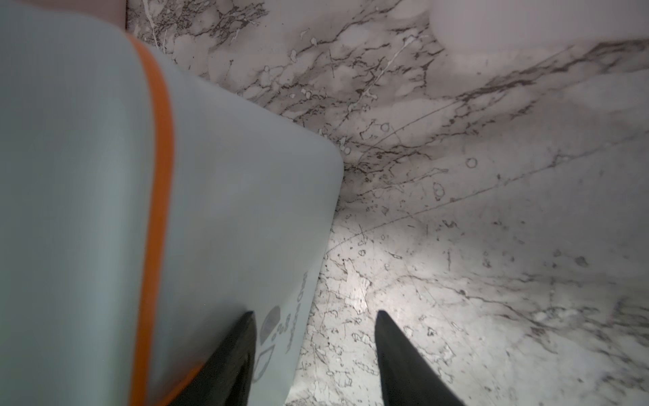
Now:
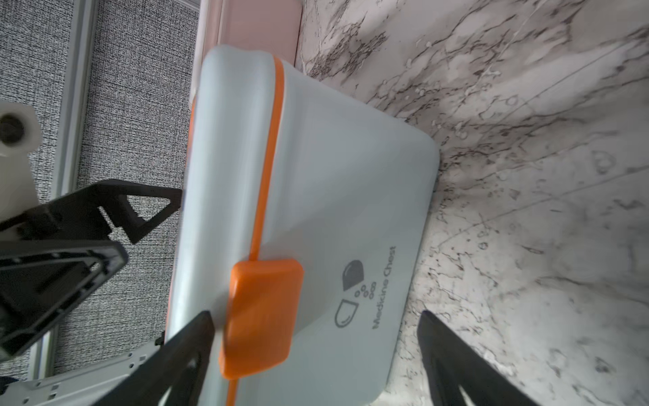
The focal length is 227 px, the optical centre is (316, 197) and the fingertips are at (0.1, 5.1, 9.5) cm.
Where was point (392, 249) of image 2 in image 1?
[305, 275]
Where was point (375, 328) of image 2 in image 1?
[288, 351]
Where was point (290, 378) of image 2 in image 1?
out of view
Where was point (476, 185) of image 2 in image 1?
[357, 200]
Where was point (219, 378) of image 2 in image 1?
out of view
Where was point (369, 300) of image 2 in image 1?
[284, 333]
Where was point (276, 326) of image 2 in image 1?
out of view
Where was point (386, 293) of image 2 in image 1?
[298, 315]
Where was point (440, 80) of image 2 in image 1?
[326, 87]
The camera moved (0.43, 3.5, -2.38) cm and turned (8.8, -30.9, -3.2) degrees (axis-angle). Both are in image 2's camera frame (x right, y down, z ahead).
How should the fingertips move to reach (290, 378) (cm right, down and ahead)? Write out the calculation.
In image 1: out of view, so can't triangulate
Depth ≈ 12.3 cm
Right of the camera ≈ -1.4 cm
Down from the camera ≈ 9.2 cm
Offset = (right, down, depth) - fingertips = (-1.4, 9.2, 12.3) - (0.1, 5.1, 9.5) = (-1.5, 4.1, 2.8) cm
Between the fingers? no
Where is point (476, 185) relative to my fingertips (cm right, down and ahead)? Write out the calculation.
In image 1: (357, 200)
Lens distortion: small
Corrected for the turn = (357, 200) rotated by (-8.8, 30.9, 3.2) degrees = (515, 250)
Parallax in y = 250 - 185 = 65 px
Pixels from centre = 250 - 197 = 53 px
Depth = (focal length * move down - pixels from centre * move ahead) / parallax = (227 * 3.5 - 53 * (-2.38)) / 65 = (794.5 - (-126.14)) / 65 = 920.64 / 65 = 14.2 cm
Right of the camera = (x - centre x) * depth / focal length = (476 - 316) * 14.2 / 227 = 10.0 cm
Down from the camera = (y - centre y) * depth / focal length = (185 - 197) * 14.2 / 227 = -0.8 cm
Offset = (right, down, depth) - fingertips = (10.0, -0.8, 14.2) - (0.1, 5.1, 9.5) = (9.9, -5.9, 4.7) cm
Between the fingers? no
